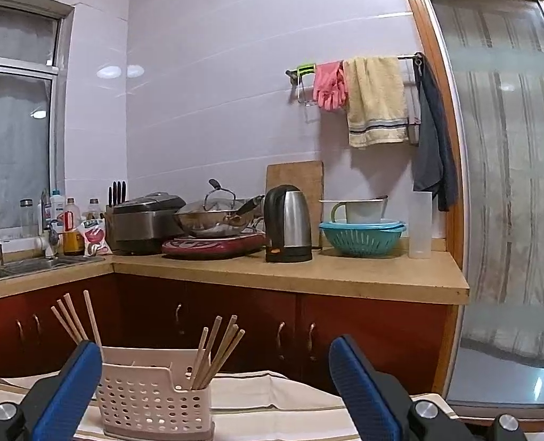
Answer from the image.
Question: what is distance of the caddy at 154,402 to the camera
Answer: Maybe 0.398 m.

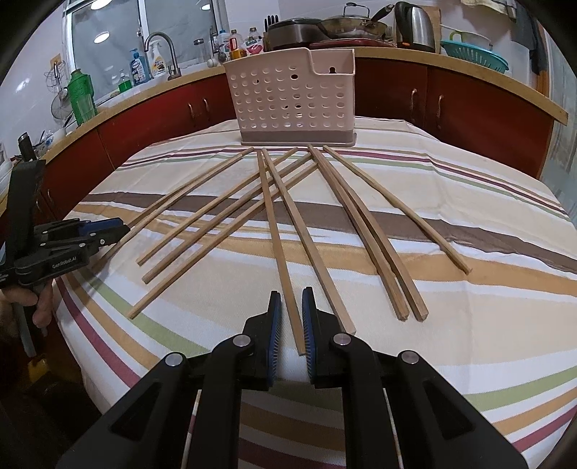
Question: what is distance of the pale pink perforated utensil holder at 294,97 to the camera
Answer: Maybe 0.252 m.

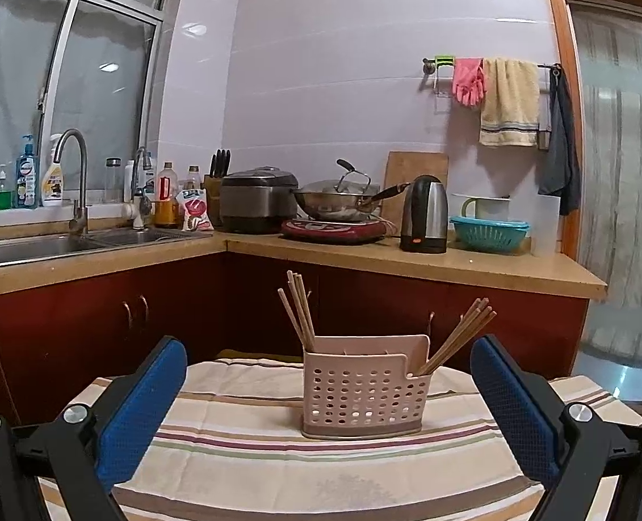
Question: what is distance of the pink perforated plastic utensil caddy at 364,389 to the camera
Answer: Maybe 0.456 m.

